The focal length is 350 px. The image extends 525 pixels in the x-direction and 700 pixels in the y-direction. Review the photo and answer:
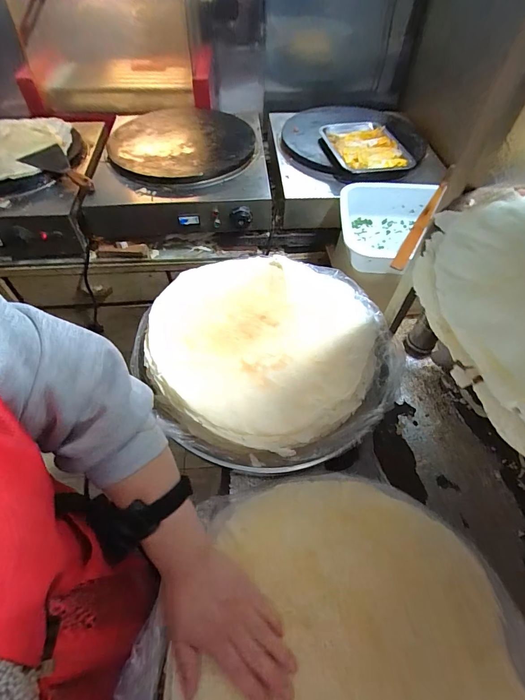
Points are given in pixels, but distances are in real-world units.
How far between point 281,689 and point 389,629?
0.12 meters

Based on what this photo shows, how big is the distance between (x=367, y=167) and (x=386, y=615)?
2.724ft

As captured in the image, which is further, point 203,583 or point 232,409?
point 232,409

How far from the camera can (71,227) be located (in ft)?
2.72

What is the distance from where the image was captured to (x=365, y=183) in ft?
2.61

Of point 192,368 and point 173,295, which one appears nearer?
point 192,368

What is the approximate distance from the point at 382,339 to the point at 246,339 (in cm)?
23.1

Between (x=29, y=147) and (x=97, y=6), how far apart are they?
0.52 meters

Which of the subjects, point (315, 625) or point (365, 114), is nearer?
point (315, 625)

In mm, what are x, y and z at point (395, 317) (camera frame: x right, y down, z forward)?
(221, -54, 581)

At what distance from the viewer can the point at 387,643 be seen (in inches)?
14.42

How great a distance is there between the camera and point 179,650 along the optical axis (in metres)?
0.35

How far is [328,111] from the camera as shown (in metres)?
1.01

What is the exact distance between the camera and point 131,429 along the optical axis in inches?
12.90

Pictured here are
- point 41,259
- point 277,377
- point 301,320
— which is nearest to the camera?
point 277,377

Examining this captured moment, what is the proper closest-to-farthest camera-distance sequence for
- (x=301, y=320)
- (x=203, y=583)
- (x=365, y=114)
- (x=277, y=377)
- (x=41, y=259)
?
(x=203, y=583) → (x=277, y=377) → (x=301, y=320) → (x=41, y=259) → (x=365, y=114)

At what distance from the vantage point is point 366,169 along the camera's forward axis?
2.648 feet

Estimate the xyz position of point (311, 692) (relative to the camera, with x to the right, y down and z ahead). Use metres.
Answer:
(0.049, 0.344, 0.353)

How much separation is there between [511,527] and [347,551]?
27.2 cm

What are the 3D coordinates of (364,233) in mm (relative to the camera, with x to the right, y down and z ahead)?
(235, -268, 806)

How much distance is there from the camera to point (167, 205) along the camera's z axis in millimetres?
820

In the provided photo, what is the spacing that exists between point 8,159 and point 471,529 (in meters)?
1.19

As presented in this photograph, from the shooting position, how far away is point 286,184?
0.86 m
